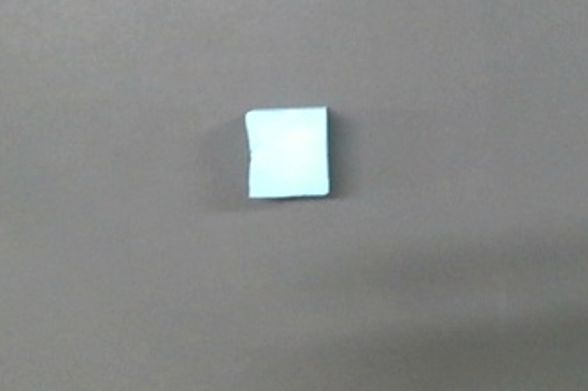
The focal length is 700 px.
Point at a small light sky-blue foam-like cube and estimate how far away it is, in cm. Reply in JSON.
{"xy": [285, 136], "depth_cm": 51.4}
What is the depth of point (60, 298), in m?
0.594
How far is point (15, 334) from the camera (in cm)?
60.1
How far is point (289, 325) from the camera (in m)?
0.599
